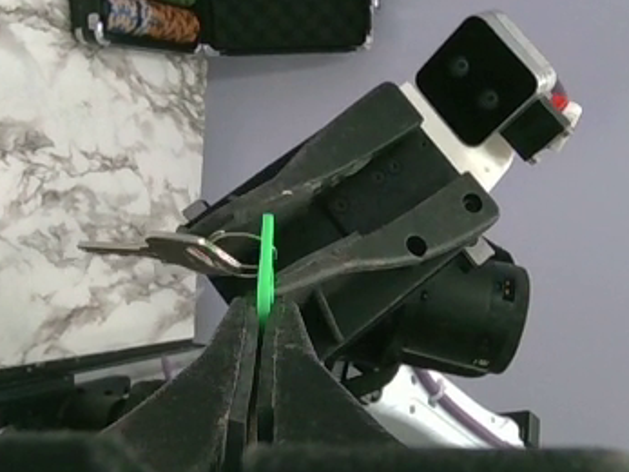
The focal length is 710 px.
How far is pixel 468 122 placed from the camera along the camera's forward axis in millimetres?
290

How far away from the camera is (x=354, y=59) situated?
930 mm

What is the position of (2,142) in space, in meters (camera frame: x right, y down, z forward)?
(-0.274, -0.082, 0.614)

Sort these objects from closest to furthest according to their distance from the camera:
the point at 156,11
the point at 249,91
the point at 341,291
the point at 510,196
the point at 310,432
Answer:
1. the point at 310,432
2. the point at 341,291
3. the point at 156,11
4. the point at 510,196
5. the point at 249,91

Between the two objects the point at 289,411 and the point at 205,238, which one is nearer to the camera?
the point at 289,411

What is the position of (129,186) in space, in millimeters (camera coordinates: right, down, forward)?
(-208, -56, 795)

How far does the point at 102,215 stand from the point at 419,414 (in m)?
0.442

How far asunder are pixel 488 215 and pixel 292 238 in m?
0.071

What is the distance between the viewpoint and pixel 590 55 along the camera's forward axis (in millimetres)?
836

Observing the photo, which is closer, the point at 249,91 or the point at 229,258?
the point at 229,258

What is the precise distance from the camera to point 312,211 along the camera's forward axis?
266mm

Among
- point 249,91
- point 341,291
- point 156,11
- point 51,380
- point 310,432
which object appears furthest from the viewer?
point 249,91

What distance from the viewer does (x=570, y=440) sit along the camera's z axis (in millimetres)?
823

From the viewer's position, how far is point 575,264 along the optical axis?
83.1cm

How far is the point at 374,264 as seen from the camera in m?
0.229

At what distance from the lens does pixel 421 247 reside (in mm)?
246

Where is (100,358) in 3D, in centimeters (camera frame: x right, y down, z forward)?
(-22.9, 13.1, 75.4)

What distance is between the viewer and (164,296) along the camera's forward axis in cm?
87.4

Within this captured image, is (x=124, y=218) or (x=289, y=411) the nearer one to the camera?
(x=289, y=411)

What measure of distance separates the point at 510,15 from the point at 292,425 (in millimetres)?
872

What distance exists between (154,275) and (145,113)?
0.192 metres

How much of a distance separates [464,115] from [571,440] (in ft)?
2.119
